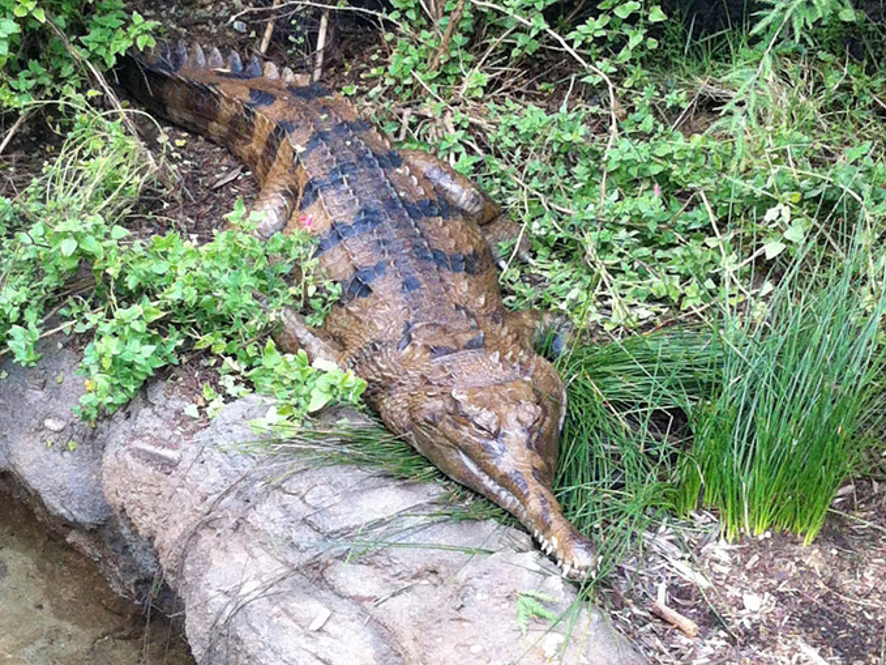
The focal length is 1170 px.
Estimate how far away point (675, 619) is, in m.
3.31
